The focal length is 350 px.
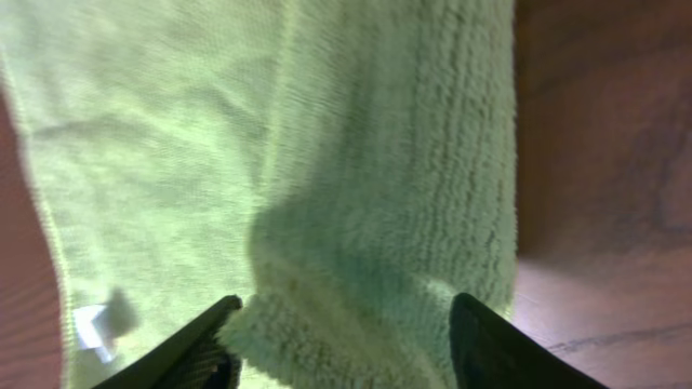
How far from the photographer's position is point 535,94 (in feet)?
0.33

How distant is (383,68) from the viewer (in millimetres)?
105

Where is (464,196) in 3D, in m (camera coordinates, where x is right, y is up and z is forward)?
(0.035, -0.001, 0.102)

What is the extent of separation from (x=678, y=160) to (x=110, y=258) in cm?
22.5

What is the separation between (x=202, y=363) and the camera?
7.5 centimetres

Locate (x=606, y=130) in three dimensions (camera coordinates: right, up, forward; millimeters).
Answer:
(73, 18, 97)

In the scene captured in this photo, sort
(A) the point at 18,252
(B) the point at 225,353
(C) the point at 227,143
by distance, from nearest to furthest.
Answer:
(B) the point at 225,353
(C) the point at 227,143
(A) the point at 18,252

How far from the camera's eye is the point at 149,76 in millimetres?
143

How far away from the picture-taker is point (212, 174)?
144 millimetres

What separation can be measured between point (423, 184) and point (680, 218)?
2.78 inches

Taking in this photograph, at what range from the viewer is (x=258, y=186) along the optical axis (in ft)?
0.44

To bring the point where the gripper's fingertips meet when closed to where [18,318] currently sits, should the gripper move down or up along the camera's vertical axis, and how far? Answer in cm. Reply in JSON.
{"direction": "down", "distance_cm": 4.3}

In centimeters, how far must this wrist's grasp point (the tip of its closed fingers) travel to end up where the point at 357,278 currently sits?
2.4

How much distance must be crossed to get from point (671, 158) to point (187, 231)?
171 millimetres

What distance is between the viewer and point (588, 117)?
0.320 feet

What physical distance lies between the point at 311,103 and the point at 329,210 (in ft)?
0.12

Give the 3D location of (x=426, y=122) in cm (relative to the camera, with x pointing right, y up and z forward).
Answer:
(2.4, 2.0, 10.2)

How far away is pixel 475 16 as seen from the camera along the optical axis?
9.4 centimetres

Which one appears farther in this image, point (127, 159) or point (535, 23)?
point (127, 159)

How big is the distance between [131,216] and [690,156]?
205 mm

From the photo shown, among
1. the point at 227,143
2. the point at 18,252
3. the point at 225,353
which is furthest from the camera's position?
the point at 18,252

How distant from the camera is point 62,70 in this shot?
15.9cm

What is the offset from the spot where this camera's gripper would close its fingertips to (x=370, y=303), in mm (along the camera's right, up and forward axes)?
(9, -1, 21)

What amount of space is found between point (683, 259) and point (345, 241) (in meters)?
0.10

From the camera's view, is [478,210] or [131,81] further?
[131,81]

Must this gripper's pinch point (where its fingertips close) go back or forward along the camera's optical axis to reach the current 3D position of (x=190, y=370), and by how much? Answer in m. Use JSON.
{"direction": "back", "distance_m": 0.025}

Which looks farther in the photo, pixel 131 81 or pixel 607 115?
pixel 131 81
